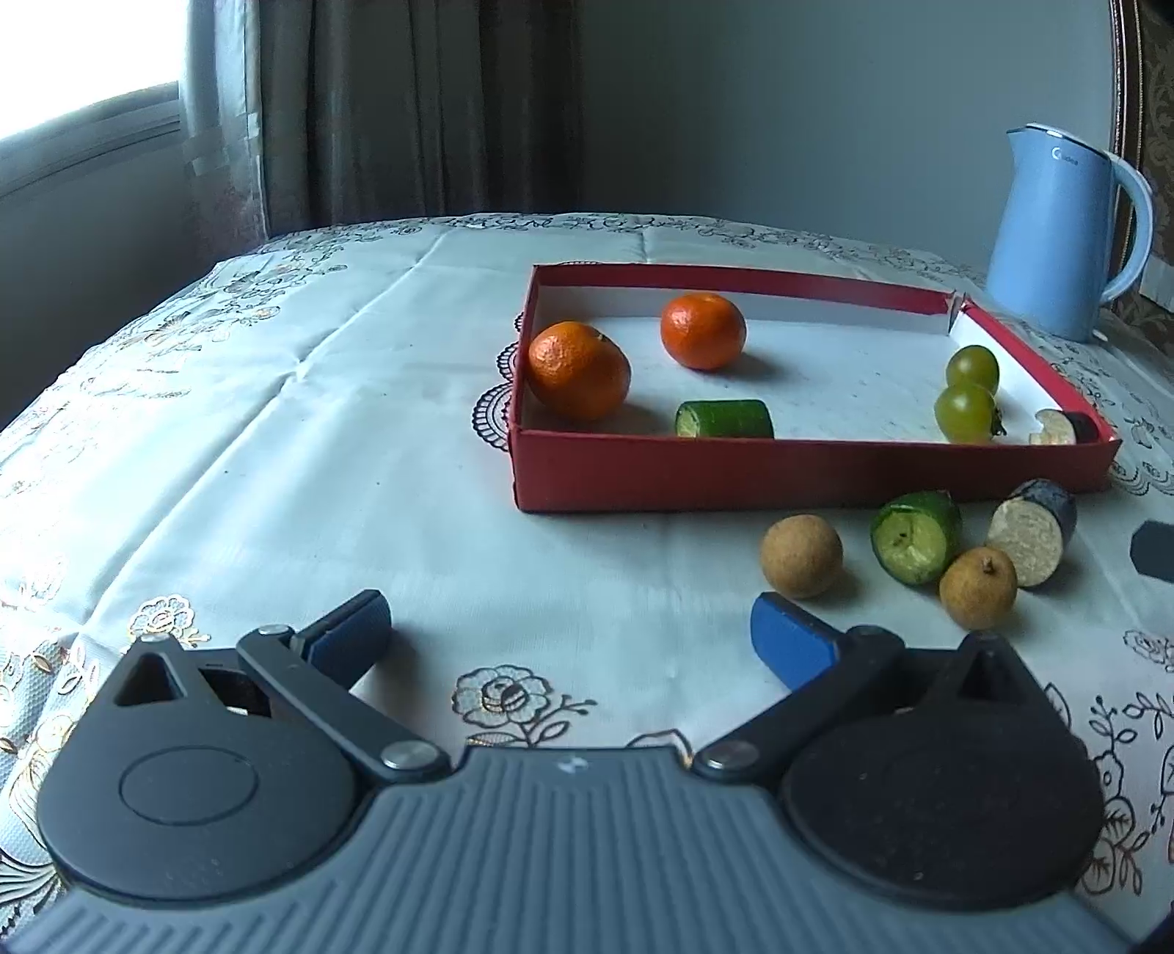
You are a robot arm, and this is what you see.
What does the orange seen at (580,376) measure across?
A. 7 millimetres
B. 13 millimetres
C. 45 millimetres
D. 24 millimetres
C. 45 millimetres
So how far is the red box seen at (845,359) from the orange seen at (580,376)?
A. 183 millimetres
B. 118 millimetres
A. 183 millimetres
From the camera's point of view, which is nearer: the red box seen at (845,359) or the orange seen at (580,376)?
A. the red box
B. the orange
B. the orange
